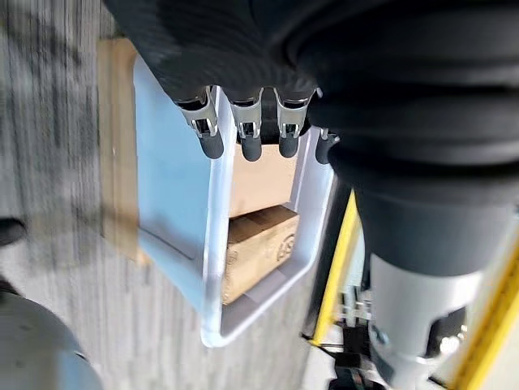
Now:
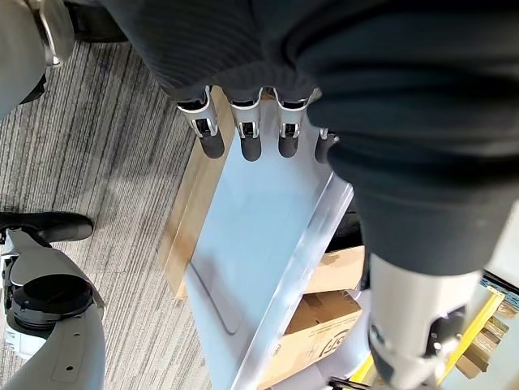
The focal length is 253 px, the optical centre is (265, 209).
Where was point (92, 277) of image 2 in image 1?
[44, 280]
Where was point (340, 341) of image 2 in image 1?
[291, 246]
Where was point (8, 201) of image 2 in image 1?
out of view
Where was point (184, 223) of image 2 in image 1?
[119, 195]
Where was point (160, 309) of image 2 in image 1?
[128, 290]
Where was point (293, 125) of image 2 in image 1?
on the gripper
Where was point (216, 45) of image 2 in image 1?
on the gripper
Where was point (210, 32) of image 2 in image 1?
on the gripper
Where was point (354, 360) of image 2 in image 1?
[306, 257]
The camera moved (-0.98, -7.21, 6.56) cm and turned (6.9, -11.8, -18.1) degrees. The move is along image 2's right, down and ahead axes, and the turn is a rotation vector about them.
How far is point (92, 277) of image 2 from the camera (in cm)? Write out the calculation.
Match in image 1: (44, 280)
Lens distortion: small
Without the rotation = (44, 280) rotated by (-6.9, 11.8, 18.1) degrees = (105, 244)
Shift in y = 244 - 277 = -33 px
Pixels from centre = 244 - 209 = 35 px
Depth = (focal length * move down - pixels from centre * move ahead) / shift = (253 * (-7.21) - 35 * 6.56) / (-33) = (-1824.13 - 229.6) / (-33) = -2053.73 / (-33) = 62.2 cm
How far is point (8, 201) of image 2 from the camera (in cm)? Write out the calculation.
Match in image 1: out of view, so can't triangulate
Depth by eye ≈ 48.6 cm
